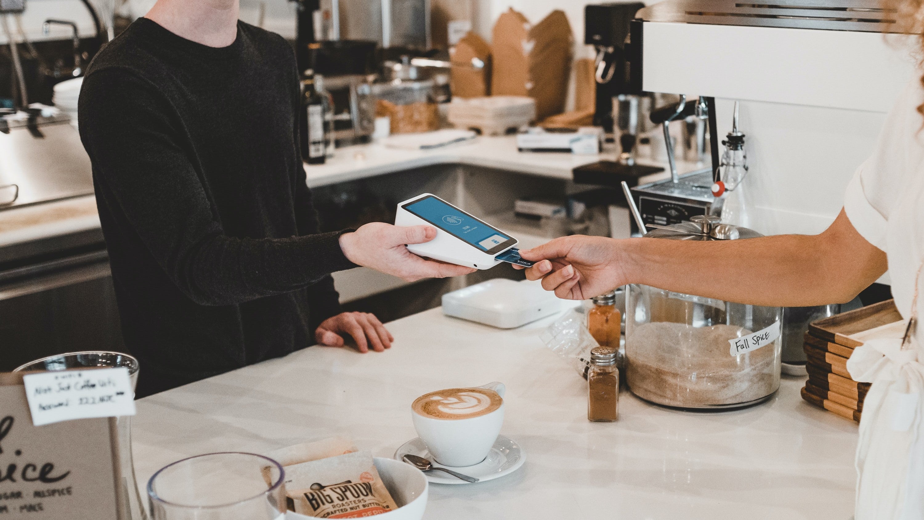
The distance between the lens and the surface at [262, 347] is 195 cm.
The distance between the lens and the white card reader terminal at pixel [456, 235] is 158 cm.
From the camera's viewpoint, the closer of the white sign card at pixel [79, 394] and the white saucer is the white sign card.
From where the picture was taken, the surface at [899, 237] is about 133 cm away.
Seen from the camera, the glass container with lid lies at a depth of 162 cm.
